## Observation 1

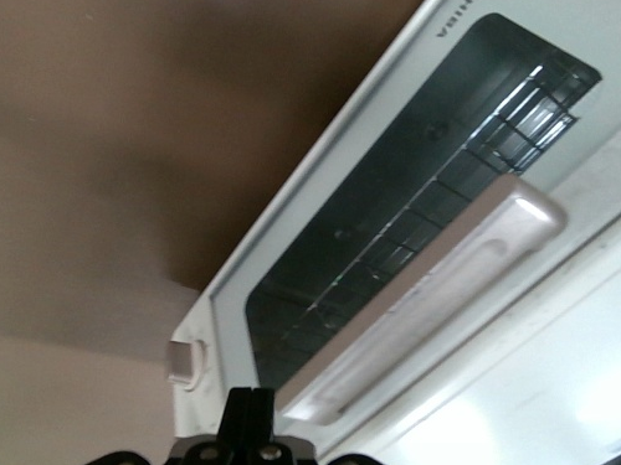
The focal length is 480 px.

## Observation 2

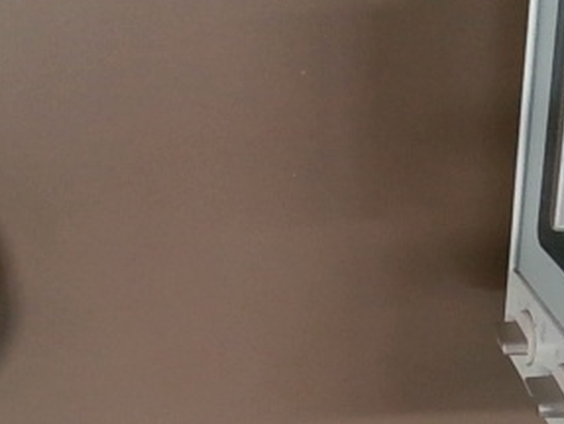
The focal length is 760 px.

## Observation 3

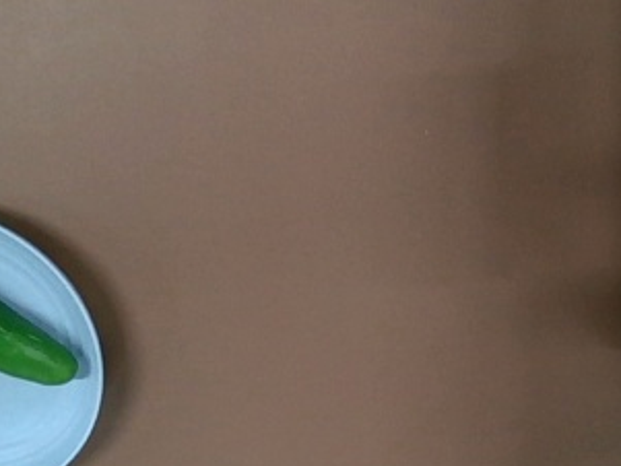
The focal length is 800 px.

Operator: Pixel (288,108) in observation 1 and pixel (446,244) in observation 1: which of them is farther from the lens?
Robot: pixel (288,108) in observation 1
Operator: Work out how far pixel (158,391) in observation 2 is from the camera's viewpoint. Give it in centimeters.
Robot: 59.4
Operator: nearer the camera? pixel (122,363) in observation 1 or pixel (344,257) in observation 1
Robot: pixel (344,257) in observation 1
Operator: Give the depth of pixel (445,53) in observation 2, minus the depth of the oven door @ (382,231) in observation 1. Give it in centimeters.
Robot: 16.2
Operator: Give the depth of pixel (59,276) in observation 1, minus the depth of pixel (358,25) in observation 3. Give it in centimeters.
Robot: -16.5
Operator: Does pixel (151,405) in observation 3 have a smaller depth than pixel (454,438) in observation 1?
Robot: No.
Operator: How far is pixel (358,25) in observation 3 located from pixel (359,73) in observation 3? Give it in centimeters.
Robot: 3.0
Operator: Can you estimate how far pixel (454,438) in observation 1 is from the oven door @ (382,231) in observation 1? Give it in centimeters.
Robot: 17.2
